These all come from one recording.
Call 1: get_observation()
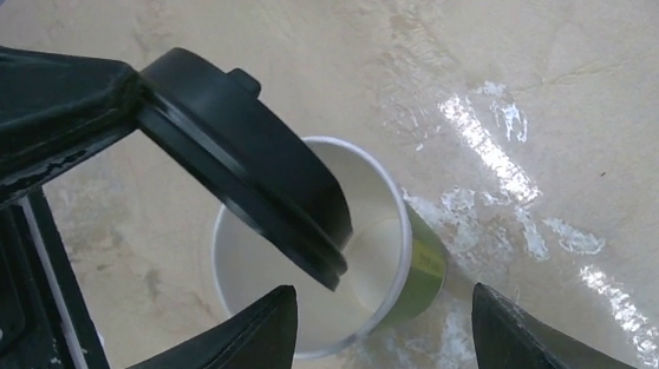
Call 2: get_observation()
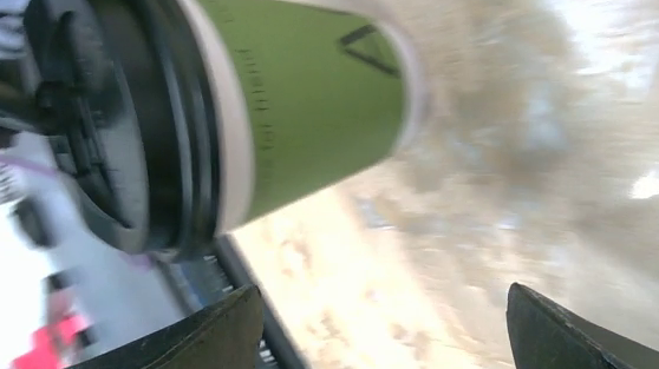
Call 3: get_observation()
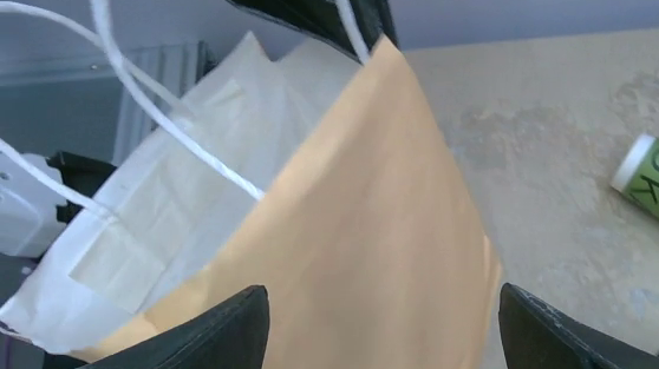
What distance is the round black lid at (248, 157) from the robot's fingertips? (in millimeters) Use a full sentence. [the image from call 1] From the end effector fingertips to the round black lid at (248, 157) it is 66 mm.
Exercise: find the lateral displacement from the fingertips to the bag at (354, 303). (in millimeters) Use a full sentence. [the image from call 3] Taken left-right from the claw, the bag at (354, 303) is located 14 mm left.
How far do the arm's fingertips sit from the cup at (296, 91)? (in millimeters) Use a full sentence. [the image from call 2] The cup at (296, 91) lies roughly 68 mm from the fingertips.
